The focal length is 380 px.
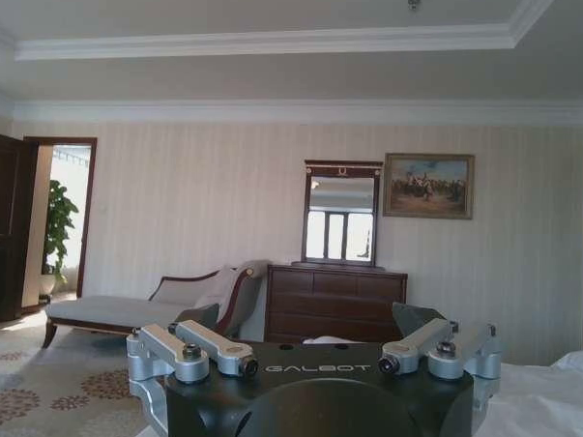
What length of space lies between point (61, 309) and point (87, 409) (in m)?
1.384

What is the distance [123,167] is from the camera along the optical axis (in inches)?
161.33

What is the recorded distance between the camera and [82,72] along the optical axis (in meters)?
3.381

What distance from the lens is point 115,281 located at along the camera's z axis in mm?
3987

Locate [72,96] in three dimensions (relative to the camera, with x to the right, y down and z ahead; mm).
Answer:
(-2303, -1290, 3977)

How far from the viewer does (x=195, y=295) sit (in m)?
3.694

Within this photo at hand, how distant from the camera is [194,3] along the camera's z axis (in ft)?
8.251

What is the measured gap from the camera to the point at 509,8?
2436mm

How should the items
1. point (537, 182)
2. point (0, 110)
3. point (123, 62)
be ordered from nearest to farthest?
point (123, 62)
point (537, 182)
point (0, 110)

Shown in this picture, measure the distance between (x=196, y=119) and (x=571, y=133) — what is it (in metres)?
3.586

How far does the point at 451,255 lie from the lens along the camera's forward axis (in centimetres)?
352.4

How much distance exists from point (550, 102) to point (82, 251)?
4.831 metres

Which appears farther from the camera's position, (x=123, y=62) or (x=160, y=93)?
(x=160, y=93)

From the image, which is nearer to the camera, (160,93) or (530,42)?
(530,42)

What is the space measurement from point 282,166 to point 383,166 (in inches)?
38.64

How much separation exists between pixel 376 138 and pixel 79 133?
3232 mm

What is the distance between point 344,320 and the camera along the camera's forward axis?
3.144m

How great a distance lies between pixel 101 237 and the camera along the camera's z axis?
159.79 inches

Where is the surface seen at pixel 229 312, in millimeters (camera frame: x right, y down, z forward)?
(-493, 754, 3028)

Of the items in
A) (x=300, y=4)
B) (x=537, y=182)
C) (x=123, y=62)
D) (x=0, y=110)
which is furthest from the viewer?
(x=0, y=110)

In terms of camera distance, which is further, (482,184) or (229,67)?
(482,184)

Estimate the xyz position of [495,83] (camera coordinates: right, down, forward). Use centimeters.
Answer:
(170.6, -112.8, 320.5)

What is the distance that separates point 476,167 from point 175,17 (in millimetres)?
2847
